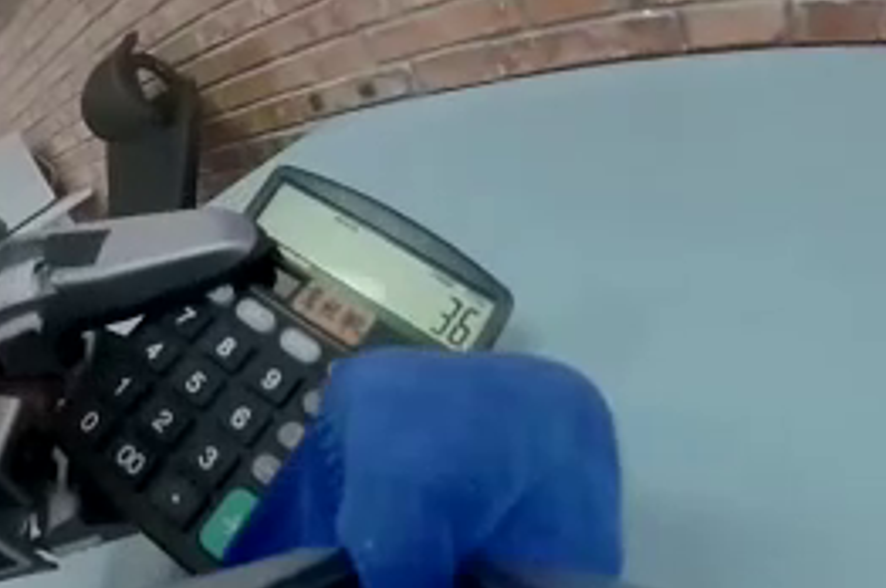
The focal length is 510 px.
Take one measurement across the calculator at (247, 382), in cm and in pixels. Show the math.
Real size ≈ 15.4 cm
Endpoints: (113, 506), (416, 227)
Apparent size = √((416 − 113)² + (506 − 227)²) = 412 px
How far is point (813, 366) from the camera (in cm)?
17.8
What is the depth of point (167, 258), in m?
0.173
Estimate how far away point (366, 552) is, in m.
0.097
